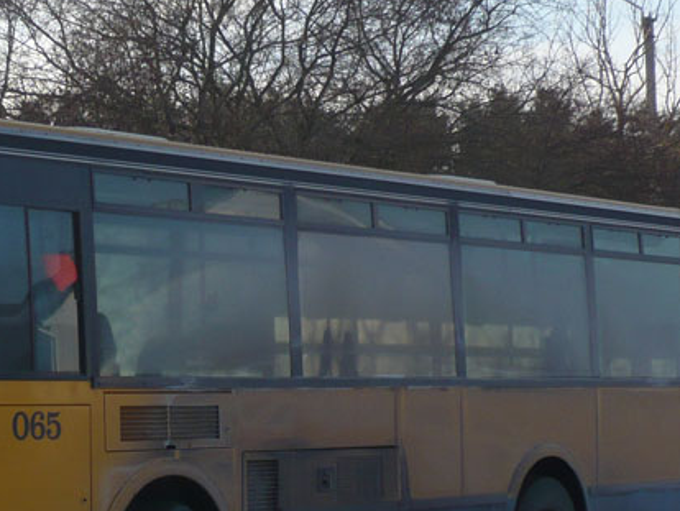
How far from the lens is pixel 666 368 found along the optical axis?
1550cm

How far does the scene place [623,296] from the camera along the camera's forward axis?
1506 cm

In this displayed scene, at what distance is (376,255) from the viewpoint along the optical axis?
12510 millimetres

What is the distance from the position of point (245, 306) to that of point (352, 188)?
1.56 metres

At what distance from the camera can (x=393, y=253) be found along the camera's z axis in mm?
12660

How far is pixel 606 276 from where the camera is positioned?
14.9m

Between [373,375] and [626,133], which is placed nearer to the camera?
[373,375]

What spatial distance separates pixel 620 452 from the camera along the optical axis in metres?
14.8

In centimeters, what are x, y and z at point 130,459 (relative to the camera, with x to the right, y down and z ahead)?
(-116, 113, 1012)

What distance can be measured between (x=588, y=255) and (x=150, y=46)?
43.7ft

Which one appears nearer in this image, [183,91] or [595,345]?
[595,345]

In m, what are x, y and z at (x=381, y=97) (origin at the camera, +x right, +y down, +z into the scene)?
(0.63, -2.38, 28.06)

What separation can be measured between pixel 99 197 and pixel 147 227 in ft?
1.36

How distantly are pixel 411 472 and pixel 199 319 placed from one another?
7.76ft

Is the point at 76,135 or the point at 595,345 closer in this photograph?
the point at 76,135

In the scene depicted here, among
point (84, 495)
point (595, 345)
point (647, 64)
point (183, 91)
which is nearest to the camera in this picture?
point (84, 495)

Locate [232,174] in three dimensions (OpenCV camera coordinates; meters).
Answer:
(-0.66, -0.50, 11.37)

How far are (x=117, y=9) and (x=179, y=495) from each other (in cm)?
1771

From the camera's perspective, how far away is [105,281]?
1021 centimetres

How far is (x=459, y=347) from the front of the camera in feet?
43.0

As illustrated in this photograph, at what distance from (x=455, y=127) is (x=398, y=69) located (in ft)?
4.07

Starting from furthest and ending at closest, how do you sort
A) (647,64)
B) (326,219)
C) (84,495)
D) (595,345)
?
(647,64) > (595,345) > (326,219) > (84,495)

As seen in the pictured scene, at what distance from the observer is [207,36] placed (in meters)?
27.6
